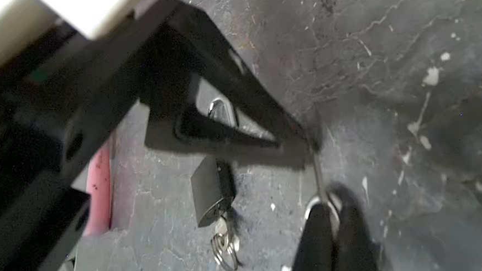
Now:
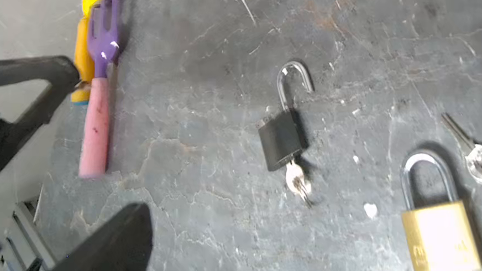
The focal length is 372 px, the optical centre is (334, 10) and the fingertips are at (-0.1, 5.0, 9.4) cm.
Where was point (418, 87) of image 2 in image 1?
[322, 108]
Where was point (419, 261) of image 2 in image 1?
out of view
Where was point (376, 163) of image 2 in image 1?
[290, 212]
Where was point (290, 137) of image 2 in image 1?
[213, 185]
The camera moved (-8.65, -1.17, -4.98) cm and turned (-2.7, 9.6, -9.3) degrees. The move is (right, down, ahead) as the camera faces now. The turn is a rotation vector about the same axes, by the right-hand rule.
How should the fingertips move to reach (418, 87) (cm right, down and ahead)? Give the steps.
Match in image 1: (322, 108)
Lens distortion: small
Corrected for the turn = (322, 108) rotated by (2.7, -9.6, 9.3) degrees = (245, 83)
Shift in x = 245 - 418 = -173 px
Pixels from centre = 245 - 334 = -89 px
Depth = (focal length * move right - pixels from centre * move ahead) / shift = (372 * (-8.65) - (-89) * (-4.98)) / (-173) = (-3217.8 - 443.22) / (-173) = -3661.02 / (-173) = 21.2 cm
Right of the camera: about 4.8 cm
Down from the camera: about 4.1 cm
From the fingertips = (right, down, depth) - fingertips = (4.8, 4.1, 21.2) - (-0.1, 5.0, 9.4) = (4.9, -0.9, 11.8) cm
If I closed now, would that point be between the fingertips? no
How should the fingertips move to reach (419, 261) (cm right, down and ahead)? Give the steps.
Match in image 1: out of view, so can't triangulate
Depth by eye: about 18.2 cm
Right of the camera: about 4.2 cm
Down from the camera: about 11.5 cm
From the fingertips = (right, down, depth) - fingertips = (4.2, 11.5, 18.2) - (-0.1, 5.0, 9.4) = (4.3, 6.5, 8.8) cm
If I closed now, would that point be between the fingertips? no
